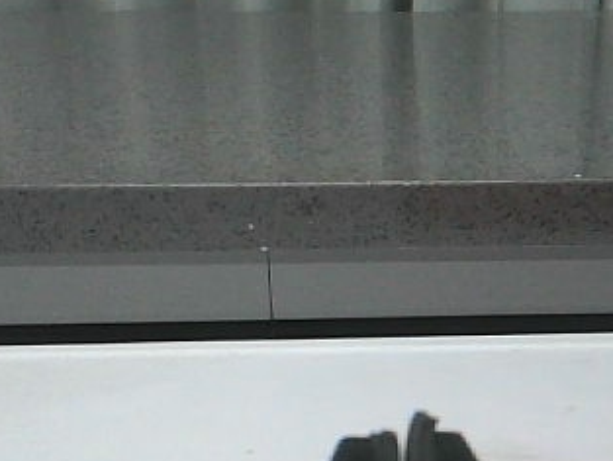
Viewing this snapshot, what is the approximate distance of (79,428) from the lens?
49.3 cm

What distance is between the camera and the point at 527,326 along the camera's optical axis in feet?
1.89

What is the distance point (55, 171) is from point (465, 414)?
27.1 cm

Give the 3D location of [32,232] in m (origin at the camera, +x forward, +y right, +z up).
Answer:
(0.557, -0.152, -0.002)

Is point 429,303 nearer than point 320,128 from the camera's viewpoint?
Yes

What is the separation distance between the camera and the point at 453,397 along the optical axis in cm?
50.3

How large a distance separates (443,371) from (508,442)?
0.08 m

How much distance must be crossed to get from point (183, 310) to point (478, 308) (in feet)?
0.58

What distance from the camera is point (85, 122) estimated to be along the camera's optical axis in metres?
0.67

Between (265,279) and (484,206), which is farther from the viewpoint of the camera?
(265,279)

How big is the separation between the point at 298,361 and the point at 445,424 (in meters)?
0.10

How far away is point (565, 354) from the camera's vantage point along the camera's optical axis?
0.54 metres

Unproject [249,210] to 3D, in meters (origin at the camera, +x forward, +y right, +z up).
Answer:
(0.544, -0.031, 0.011)

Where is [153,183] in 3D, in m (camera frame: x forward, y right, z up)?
(0.545, -0.084, 0.026)

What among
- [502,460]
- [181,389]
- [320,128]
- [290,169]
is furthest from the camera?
[320,128]

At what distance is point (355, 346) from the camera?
56.0 cm

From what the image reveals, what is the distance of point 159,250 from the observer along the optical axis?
0.56 metres

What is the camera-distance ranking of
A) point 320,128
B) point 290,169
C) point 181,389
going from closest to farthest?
point 181,389 → point 290,169 → point 320,128

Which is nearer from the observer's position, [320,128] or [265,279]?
[265,279]

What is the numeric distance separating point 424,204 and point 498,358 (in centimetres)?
9.8

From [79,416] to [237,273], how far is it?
122 mm

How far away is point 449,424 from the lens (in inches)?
18.93

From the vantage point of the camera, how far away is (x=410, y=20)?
1.03 metres
